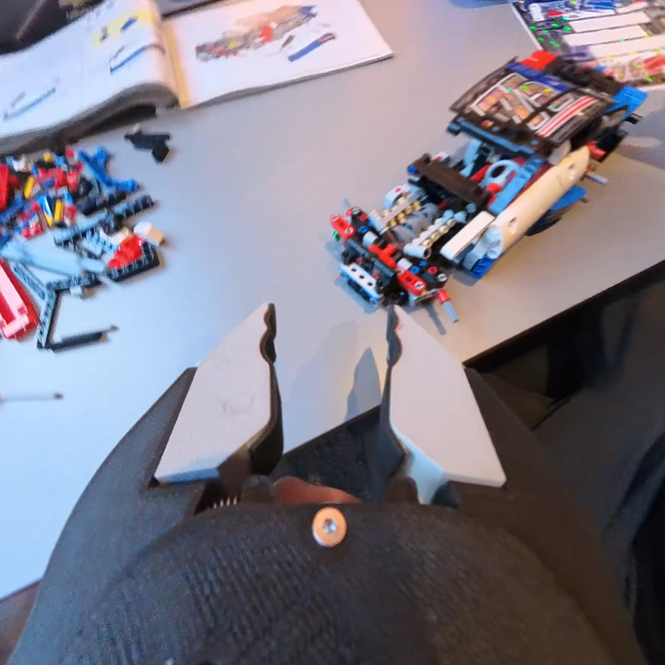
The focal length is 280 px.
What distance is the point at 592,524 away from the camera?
9.10 inches

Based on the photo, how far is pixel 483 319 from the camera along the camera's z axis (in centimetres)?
19.8

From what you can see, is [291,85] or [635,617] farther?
[291,85]

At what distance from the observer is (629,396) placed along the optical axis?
0.887 feet

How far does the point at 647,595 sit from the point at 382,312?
27.2 centimetres

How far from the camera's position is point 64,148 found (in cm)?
28.7

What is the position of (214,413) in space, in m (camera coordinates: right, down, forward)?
(-0.032, 0.022, 0.076)

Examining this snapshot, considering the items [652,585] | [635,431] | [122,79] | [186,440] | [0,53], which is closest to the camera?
[186,440]

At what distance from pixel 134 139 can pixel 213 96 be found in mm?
95

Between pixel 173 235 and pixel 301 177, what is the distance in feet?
0.412

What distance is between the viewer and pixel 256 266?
22.5cm

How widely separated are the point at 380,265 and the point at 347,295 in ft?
0.132

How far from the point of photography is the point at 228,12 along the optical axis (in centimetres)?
36.8

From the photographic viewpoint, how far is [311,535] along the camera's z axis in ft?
0.161

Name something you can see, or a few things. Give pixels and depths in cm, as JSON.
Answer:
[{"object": "grey table", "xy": [251, 162], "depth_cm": 27.0}, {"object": "open instruction booklet", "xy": [201, 50], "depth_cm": 33.4}, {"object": "half-built lego car", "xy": [493, 201], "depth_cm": 17.3}]

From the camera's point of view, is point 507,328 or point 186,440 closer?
point 186,440

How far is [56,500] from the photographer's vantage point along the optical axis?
0.169 m

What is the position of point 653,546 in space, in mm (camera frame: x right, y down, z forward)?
(233, 156, 203)
